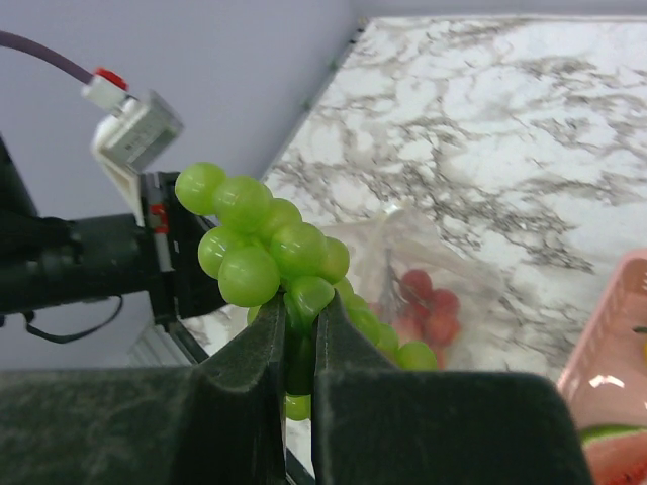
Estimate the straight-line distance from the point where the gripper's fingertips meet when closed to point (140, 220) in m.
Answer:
0.15

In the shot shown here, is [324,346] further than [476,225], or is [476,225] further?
[476,225]

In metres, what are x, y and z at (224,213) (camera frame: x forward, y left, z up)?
(0.129, 0.033, 0.010)

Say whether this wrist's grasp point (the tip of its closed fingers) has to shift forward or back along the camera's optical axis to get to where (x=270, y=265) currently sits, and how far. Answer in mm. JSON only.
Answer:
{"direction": "back", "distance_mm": 30}

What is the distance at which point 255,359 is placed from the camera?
82 millimetres

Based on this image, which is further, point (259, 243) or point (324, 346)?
point (259, 243)

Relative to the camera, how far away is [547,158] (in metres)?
0.49

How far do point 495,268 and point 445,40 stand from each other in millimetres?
416

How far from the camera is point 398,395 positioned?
3.1cm

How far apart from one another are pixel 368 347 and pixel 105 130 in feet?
0.66

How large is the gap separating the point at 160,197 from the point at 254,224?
0.15 m

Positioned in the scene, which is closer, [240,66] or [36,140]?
[36,140]

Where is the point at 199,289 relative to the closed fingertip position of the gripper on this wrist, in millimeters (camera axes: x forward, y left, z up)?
(142, 88, -13)

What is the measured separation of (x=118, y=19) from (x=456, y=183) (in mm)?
535

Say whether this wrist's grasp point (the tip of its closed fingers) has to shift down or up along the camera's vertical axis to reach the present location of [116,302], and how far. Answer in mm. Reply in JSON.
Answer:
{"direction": "down", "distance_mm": 86}

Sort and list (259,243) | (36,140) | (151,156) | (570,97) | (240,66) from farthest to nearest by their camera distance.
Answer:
1. (240,66)
2. (36,140)
3. (570,97)
4. (151,156)
5. (259,243)

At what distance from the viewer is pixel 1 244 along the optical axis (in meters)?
0.21

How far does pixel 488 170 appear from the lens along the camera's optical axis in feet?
1.73

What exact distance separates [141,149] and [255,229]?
13.2 cm

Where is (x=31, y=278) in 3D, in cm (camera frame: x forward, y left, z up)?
(23.6, 17.8, -2.0)

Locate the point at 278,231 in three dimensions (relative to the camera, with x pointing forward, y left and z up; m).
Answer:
(0.131, 0.016, 0.004)

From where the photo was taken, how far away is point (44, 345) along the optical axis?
66.9cm

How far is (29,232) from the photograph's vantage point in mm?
226

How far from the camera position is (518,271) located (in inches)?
17.99

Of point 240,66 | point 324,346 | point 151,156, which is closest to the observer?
point 324,346

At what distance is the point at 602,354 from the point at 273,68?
68.8 centimetres

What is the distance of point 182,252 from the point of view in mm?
271
